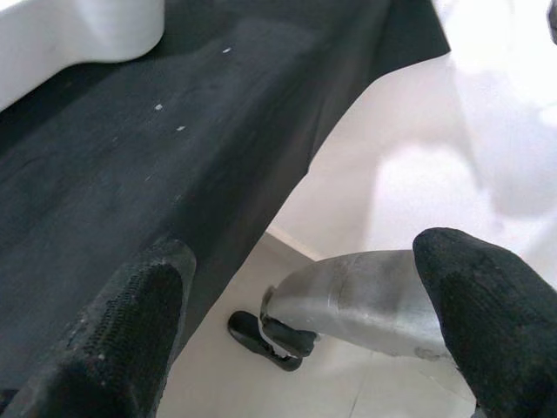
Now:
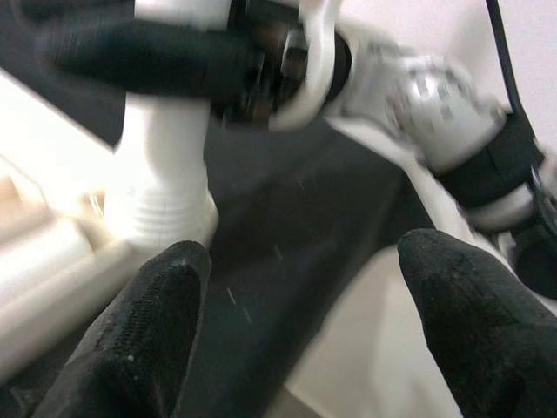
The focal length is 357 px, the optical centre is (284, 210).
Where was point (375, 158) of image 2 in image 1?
out of view
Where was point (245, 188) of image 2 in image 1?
out of view
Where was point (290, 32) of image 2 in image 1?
out of view
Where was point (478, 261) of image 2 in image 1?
on the gripper
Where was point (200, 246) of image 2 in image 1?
on the gripper
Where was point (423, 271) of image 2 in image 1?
on the gripper
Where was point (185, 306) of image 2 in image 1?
on the gripper
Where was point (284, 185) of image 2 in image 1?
out of view
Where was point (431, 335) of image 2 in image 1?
on the gripper
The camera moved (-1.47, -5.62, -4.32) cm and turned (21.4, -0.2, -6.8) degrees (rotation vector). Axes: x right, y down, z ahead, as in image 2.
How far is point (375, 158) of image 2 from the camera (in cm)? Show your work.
In image 1: out of view, so can't triangulate
Depth by eye: about 41.0 cm
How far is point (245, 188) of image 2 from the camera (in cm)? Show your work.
In image 1: out of view, so can't triangulate
Depth by eye: about 30.1 cm
